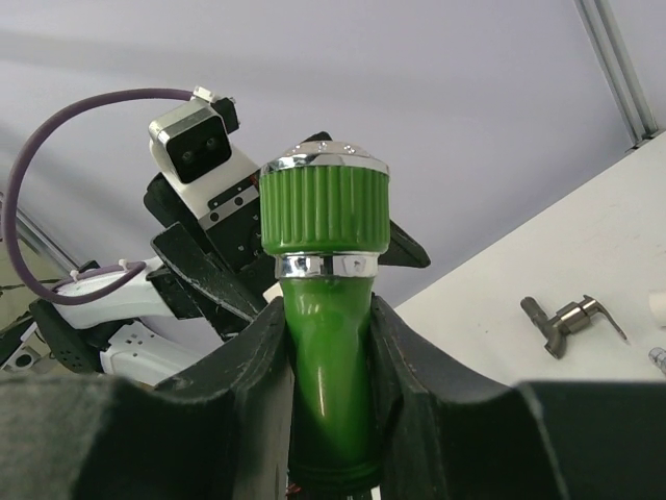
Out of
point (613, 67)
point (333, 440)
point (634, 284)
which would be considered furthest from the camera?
point (613, 67)

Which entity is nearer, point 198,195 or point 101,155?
point 198,195

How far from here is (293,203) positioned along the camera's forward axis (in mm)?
103

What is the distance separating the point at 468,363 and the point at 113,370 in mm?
460

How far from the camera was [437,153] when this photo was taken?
74.2 centimetres

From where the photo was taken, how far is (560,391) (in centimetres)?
3.3

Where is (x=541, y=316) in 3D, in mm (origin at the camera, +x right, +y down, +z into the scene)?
(258, 76, 502)

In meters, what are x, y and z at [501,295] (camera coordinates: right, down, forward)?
(0.249, 0.060, 0.604)

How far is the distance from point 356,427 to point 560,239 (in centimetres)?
63.0

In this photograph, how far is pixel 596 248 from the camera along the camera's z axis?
0.56m

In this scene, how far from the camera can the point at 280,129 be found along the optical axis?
703 mm

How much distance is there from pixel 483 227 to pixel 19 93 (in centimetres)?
84.4

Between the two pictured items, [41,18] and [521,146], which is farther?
[521,146]

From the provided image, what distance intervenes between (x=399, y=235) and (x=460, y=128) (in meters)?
0.56

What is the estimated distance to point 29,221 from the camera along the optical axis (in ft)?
2.40

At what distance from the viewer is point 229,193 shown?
28.0 centimetres

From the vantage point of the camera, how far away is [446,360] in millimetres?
84

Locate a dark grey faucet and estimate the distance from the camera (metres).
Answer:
(566, 318), 0.466 metres
